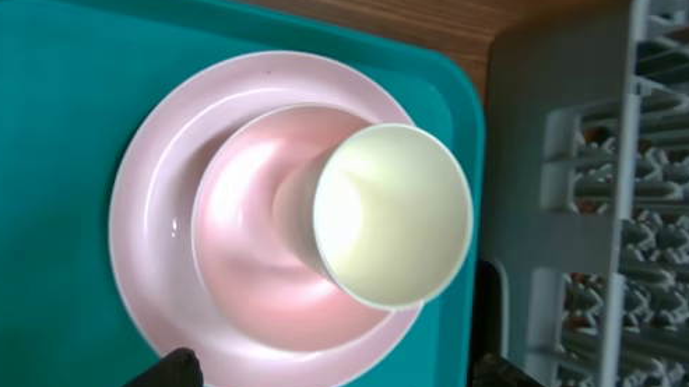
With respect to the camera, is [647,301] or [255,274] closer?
[255,274]

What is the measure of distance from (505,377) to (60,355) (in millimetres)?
220

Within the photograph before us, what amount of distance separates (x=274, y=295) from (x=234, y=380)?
4.8 cm

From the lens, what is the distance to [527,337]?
0.274 metres

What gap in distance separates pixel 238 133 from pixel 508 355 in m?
0.214

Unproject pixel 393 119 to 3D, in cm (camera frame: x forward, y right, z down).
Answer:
(27.4, 2.9, -4.4)

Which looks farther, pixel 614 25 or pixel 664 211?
pixel 664 211

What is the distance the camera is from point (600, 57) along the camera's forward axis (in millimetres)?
256

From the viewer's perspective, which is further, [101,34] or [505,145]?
[505,145]

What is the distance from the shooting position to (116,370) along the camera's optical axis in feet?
0.737

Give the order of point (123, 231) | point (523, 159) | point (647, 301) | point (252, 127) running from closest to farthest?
1. point (123, 231)
2. point (252, 127)
3. point (523, 159)
4. point (647, 301)

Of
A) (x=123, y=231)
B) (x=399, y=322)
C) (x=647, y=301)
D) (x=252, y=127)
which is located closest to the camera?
(x=123, y=231)

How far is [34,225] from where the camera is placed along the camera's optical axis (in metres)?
0.212

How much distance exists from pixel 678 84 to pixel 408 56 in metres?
0.249

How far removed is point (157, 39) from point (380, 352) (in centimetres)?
21.2

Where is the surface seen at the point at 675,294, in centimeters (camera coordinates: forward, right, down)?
(37.5, 27.6, 8.4)

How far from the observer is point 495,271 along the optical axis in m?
0.301

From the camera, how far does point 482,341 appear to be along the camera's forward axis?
0.993 ft

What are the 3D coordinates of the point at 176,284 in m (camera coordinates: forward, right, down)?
(0.227, -0.085, 0.046)

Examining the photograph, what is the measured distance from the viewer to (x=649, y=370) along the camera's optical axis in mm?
376

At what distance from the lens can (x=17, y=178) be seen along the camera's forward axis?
210 millimetres

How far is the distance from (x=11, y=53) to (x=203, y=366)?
174 millimetres

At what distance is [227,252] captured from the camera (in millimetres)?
243
